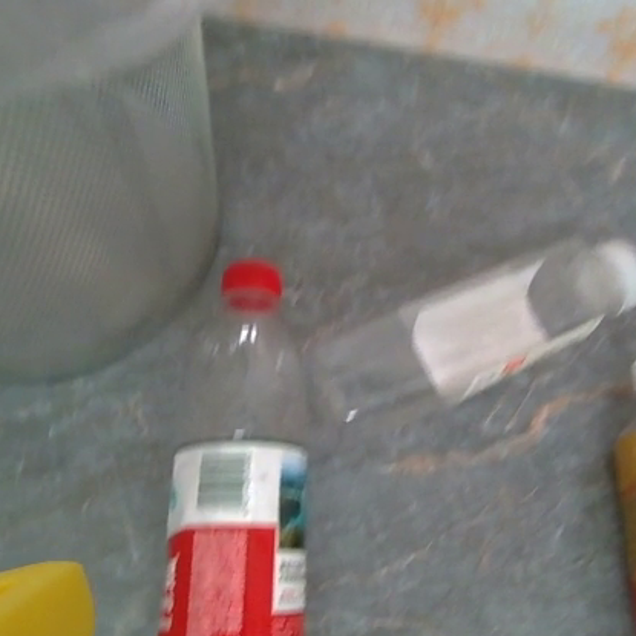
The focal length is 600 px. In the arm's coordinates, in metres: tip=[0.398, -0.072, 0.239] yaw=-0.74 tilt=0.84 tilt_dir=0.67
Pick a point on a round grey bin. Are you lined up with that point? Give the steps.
Round grey bin: pixel (54, 199)
Spot straight below the gripper: (318, 602)
Error right in the picture ≈ -0.101 m
Error up in the picture ≈ 0.128 m
Picture right, in the arm's axes = (cos(yaw), sin(yaw)) = (cos(-0.74), sin(-0.74)) = (0.738, -0.674)
Picture up, in the arm's axes = (-sin(yaw), cos(yaw)) = (0.674, 0.738)
Move = error right · picture right + error up · picture up = -0.101 · (0.738, -0.674) + 0.128 · (0.674, 0.738) = (0.012, 0.163) m
Target = tip + move = (0.398, -0.072) + (0.012, 0.163) = (0.410, 0.091) m
Length of the move = √(0.012² + 0.163²) = 0.163 m
Lined up (within 0.02 m)? 0.163 ≥ 0.02, so no
